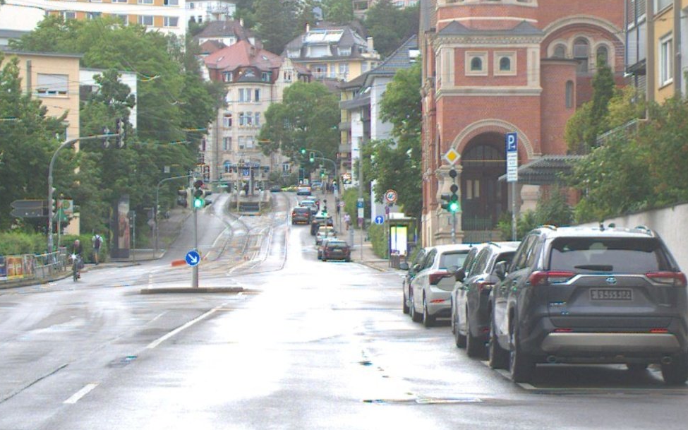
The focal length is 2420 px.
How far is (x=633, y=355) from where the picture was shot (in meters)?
24.7

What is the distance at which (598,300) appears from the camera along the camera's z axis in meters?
24.7

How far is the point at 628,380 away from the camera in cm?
2626

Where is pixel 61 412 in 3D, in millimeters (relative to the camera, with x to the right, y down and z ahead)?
(-2427, 1685, 20701)

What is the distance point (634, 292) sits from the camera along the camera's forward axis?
80.9ft

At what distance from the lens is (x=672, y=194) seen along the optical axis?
47.4 metres

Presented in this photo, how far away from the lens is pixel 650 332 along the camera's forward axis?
24694 millimetres

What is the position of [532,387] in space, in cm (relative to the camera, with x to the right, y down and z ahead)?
(196, 178, 2513)

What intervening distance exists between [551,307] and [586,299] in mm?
461

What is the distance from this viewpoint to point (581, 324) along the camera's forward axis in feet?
81.2

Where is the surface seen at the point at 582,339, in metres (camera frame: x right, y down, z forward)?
(2.44, 1.26, 24.69)

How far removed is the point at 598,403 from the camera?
24.6m

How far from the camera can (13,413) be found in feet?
68.0
